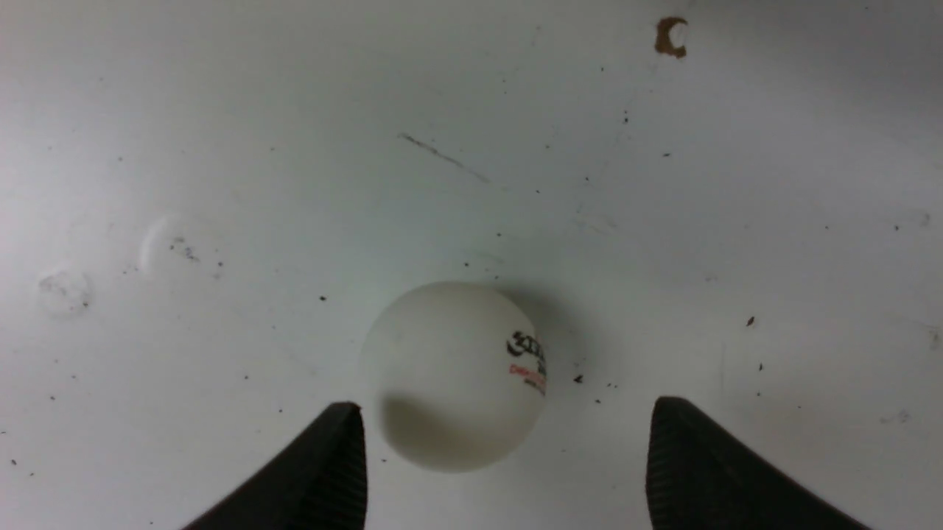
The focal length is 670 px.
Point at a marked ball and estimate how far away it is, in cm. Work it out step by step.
Location: (453, 375)
Endpoints: (415, 289), (495, 461)
Span in the image = √((495 - 415)² + (461 - 289)²) = 190 px
Real span ≈ 3.9 cm
Depth = focal length · real span / span in the image = 670 · 3.9 / 190 = 13.8 cm
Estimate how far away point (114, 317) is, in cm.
15.7
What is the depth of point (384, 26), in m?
0.161
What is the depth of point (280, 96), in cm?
15.9
